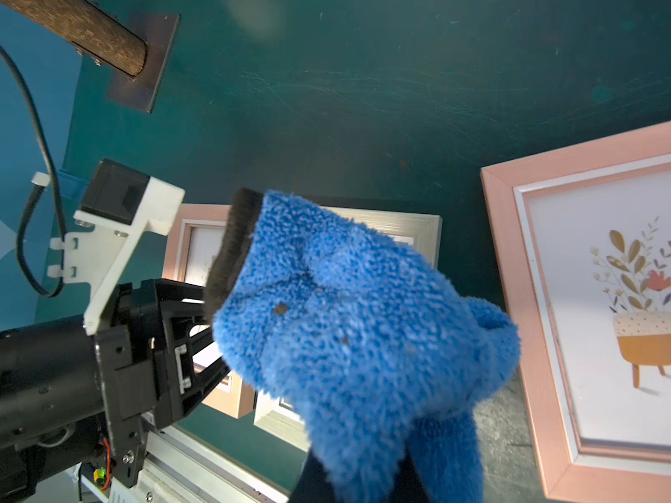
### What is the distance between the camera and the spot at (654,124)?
17.5 cm

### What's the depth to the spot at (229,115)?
35.2 cm

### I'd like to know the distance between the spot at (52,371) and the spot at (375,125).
27.6 cm

